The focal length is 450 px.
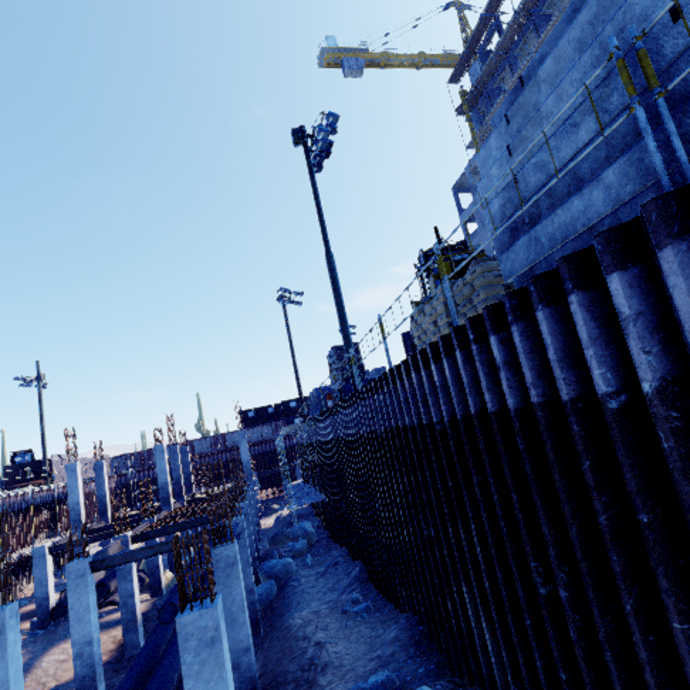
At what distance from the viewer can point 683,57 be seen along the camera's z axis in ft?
10.5

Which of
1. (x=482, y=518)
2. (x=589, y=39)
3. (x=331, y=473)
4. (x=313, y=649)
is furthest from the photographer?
(x=331, y=473)

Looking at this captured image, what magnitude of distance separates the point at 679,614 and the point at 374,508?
1054cm

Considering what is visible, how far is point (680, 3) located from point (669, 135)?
40.4 inches

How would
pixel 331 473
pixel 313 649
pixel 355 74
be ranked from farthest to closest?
pixel 355 74 > pixel 331 473 > pixel 313 649

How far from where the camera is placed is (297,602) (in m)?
17.3

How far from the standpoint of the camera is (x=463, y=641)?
26.8 feet

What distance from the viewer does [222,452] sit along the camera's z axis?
59758 mm

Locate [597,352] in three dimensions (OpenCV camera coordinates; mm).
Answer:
(2156, 63, 3699)

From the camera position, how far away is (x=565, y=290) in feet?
12.8

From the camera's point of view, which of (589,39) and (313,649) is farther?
(313,649)

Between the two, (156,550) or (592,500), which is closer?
(592,500)

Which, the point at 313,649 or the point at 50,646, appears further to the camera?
the point at 50,646

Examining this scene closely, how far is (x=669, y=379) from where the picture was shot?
123 inches

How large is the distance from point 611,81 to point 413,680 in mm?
10301

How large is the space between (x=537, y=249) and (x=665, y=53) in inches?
86.8

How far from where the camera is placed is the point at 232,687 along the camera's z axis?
24.4 ft

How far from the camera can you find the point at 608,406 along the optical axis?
144 inches

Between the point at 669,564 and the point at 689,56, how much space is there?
3.89 meters

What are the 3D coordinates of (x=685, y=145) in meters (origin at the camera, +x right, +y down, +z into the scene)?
(2.65, -1.55, 3.27)

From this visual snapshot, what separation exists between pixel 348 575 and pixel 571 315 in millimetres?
15654

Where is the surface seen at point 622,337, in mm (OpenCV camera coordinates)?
(2292, -67, 3551)

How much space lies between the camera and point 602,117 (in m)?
3.99
